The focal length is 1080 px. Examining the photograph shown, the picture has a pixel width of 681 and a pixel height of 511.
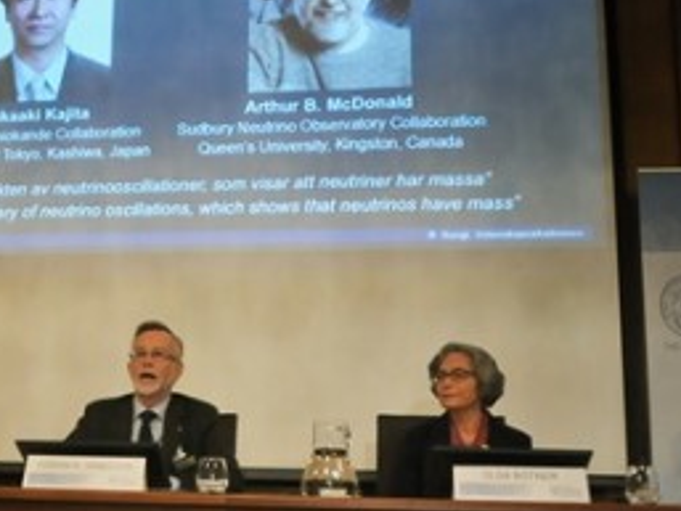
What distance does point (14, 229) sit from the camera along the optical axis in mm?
4534

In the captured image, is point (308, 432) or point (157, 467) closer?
point (157, 467)

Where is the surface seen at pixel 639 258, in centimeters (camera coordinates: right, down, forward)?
(118, 2, 459)

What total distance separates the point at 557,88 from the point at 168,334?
1.92 metres

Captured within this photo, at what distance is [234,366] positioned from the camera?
440cm

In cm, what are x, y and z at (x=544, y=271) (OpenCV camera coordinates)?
(78, 7, 442)

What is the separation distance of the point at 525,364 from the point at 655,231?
73cm

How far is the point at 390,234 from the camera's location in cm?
449

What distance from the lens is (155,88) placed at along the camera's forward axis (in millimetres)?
4632

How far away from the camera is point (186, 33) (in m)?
4.67

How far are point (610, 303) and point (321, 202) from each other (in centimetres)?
118

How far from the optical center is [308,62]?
15.1ft

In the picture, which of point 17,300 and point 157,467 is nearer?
point 157,467

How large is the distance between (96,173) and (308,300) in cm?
107

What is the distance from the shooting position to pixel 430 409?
434 centimetres

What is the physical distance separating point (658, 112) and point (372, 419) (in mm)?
1838

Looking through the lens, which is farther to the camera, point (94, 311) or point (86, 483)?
point (94, 311)

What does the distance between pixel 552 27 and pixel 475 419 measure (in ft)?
6.00

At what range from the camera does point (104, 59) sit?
15.4ft

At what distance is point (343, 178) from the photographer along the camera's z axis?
4.52 meters

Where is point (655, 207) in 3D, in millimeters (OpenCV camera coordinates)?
(1214, -179, 4520)
